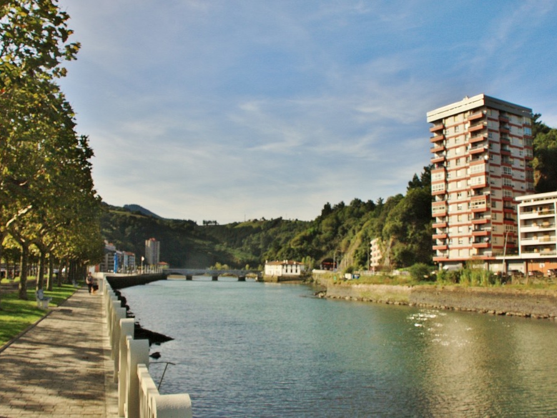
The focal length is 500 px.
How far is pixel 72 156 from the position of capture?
27454 millimetres

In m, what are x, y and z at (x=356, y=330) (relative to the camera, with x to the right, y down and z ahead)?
(6.81, 10.59, 43.71)

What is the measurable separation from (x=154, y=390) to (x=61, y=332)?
52.7 feet

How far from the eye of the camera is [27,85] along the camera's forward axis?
15.4 m

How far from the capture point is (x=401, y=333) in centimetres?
4169

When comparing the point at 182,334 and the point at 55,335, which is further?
the point at 182,334

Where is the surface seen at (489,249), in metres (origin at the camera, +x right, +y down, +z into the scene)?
(32.09, 6.17, 76.60)

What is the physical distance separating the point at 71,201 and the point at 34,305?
6.81m

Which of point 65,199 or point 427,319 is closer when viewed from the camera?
point 65,199

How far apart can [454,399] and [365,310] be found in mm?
42623

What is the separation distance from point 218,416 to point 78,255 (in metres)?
58.6

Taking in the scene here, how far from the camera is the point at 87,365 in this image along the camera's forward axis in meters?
14.0

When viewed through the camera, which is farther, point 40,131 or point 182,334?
point 182,334

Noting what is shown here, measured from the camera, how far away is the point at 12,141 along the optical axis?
18.9m

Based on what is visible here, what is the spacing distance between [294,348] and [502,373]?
42.5 ft

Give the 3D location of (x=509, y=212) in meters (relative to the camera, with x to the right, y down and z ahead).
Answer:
(36.53, 0.59, 79.71)

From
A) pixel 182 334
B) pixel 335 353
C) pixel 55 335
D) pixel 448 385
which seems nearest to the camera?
pixel 55 335

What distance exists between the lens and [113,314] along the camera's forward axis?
49.9 ft

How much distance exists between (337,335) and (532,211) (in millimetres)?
46759

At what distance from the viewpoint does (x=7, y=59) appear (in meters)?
14.6

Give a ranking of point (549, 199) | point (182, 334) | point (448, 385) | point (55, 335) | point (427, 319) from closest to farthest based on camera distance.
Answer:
point (55, 335), point (448, 385), point (182, 334), point (427, 319), point (549, 199)

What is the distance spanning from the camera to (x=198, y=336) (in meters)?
38.3

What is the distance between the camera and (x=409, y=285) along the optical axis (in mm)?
75376
